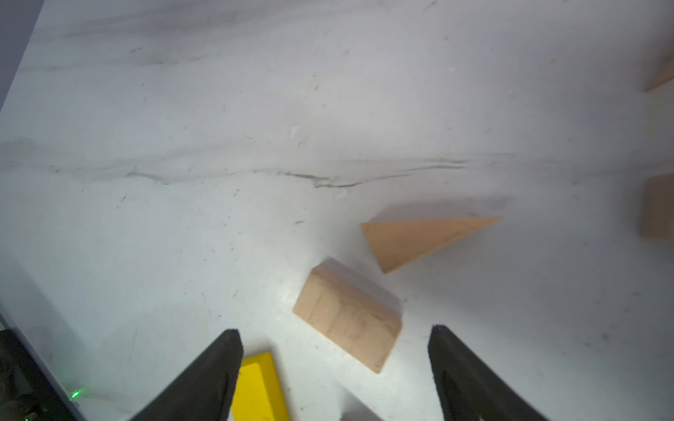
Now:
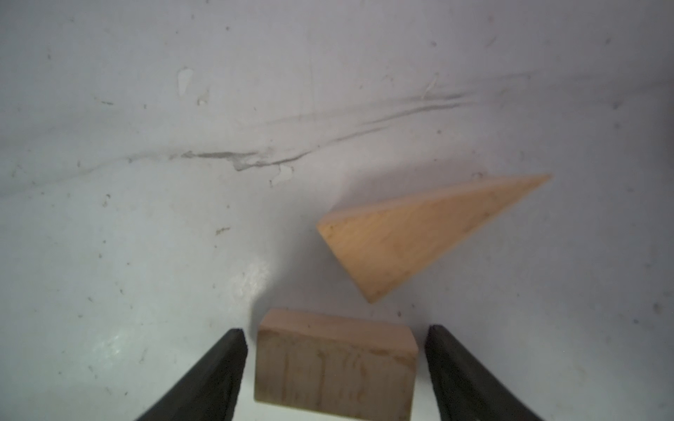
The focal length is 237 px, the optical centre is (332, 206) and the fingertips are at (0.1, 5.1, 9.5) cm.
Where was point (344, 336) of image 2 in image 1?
[359, 298]
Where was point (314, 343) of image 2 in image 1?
[340, 293]
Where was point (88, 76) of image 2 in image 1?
[242, 122]
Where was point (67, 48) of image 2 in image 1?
[234, 105]
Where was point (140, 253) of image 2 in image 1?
[248, 228]
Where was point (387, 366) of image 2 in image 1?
[379, 327]
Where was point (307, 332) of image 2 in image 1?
[338, 285]
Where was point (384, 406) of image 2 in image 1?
[368, 352]
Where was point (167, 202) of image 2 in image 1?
[270, 199]
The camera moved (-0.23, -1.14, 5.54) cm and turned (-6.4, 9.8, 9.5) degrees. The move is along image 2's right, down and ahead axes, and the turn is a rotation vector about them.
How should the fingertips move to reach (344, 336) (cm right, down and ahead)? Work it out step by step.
Match in image 1: (359, 298)
Lens distortion: small
Without the rotation = (359, 298) rotated by (6.4, -9.8, -9.5) degrees = (330, 266)
Shift in y = 266 - 336 = -70 px
Pixels from centre = 266 - 206 = 60 px
Depth = (focal length * move down - pixels from centre * move ahead) / shift = (237 * (-1.14) - 60 * 5.54) / (-70) = (-270.18 - 332.4) / (-70) = -602.58 / (-70) = 8.6 cm
Right of the camera ~ 0.4 cm
Down from the camera ~ 4.4 cm
From the fingertips = (right, down, depth) - fingertips = (0.4, 4.4, 8.6) - (0.1, 5.1, 9.5) = (0.3, -0.7, -0.9) cm
Would closing now pinch that exact spot? maybe
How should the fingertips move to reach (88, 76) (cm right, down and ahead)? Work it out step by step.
Match in image 1: (242, 122)
Lens distortion: small
Without the rotation = (242, 122) rotated by (6.4, -9.8, -9.5) degrees = (169, 104)
Shift in x = 169 - 88 = 81 px
Pixels from centre = 169 - 332 = -163 px
Depth = (focal length * move right - pixels from centre * move ahead) / shift = (237 * (-0.23) - (-163) * 5.54) / 81 = (-54.51 - (-903.02)) / 81 = 848.51 / 81 = 10.5 cm
Right of the camera ~ -10.9 cm
Down from the camera ~ -5.4 cm
From the fingertips = (right, down, depth) - fingertips = (-10.9, -5.4, 10.5) - (0.1, 5.1, 9.5) = (-11.0, -10.5, 1.0) cm
Would closing now pinch that exact spot? no
